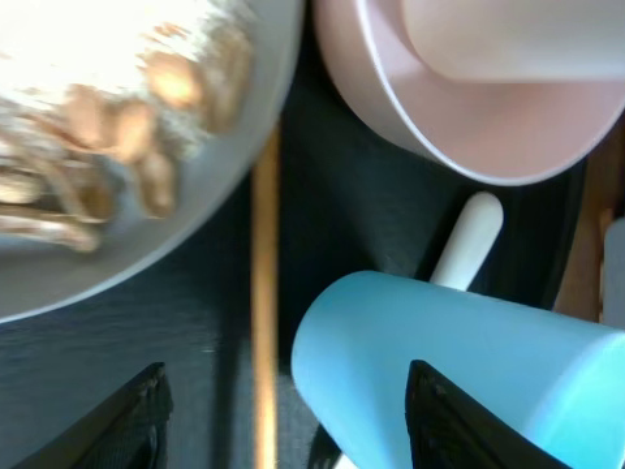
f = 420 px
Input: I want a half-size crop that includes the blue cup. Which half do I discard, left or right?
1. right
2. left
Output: 2.
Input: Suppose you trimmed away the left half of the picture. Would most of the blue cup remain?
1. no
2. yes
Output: 2.
